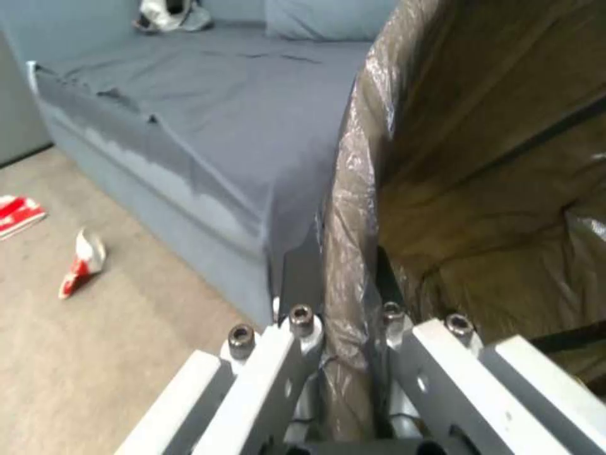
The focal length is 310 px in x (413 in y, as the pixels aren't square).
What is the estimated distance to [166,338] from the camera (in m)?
0.630

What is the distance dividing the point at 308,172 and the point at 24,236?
38.94 inches

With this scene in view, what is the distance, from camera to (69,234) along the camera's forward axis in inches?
36.76

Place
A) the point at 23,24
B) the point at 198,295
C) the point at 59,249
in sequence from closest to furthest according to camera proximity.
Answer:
the point at 198,295 → the point at 59,249 → the point at 23,24

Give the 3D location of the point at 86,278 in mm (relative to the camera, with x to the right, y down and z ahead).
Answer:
(-559, 89, 797)

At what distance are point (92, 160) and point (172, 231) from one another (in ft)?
1.673

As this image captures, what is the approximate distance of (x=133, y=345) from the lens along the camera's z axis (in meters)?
0.622

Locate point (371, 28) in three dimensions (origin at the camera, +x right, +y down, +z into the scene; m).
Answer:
(0.189, -0.423, 0.864)

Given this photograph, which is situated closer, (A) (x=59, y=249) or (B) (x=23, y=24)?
(A) (x=59, y=249)

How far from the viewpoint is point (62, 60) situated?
104.1 centimetres

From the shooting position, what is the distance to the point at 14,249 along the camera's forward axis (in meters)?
0.906

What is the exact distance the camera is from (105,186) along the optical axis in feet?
3.476

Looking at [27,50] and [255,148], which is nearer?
[255,148]

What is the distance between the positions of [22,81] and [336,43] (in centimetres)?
131.7

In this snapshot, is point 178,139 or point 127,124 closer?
point 178,139

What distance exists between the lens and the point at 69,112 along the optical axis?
927 mm

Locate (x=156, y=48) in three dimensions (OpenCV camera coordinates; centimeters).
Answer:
(-50.2, -47.1, 105.7)

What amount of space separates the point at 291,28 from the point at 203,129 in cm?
56.2

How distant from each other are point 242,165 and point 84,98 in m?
0.611

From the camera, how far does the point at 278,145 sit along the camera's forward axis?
0.499 meters

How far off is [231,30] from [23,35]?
0.776 m

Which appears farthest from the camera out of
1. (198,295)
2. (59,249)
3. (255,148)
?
(59,249)

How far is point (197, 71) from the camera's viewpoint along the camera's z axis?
824 mm
